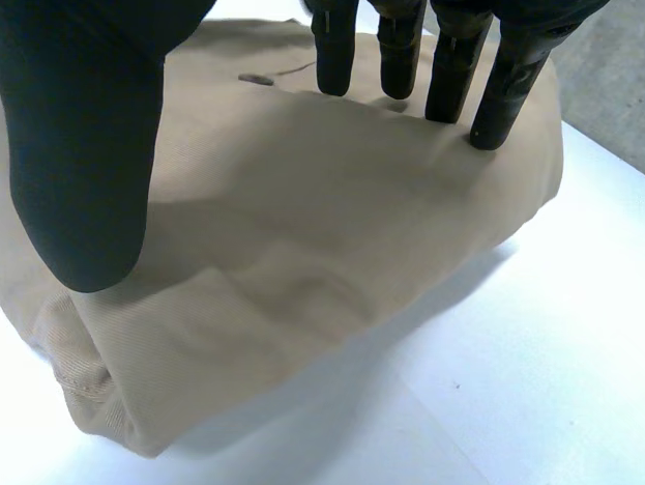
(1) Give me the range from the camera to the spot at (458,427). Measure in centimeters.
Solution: 18.3 cm.
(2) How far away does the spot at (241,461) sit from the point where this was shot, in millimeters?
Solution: 151 mm.
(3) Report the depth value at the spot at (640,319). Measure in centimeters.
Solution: 27.6 cm.
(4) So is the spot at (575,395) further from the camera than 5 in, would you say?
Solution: Yes.
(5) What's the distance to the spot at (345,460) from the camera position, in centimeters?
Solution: 16.0 cm.
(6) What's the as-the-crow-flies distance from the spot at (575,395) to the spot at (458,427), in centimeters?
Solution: 7.7 cm.
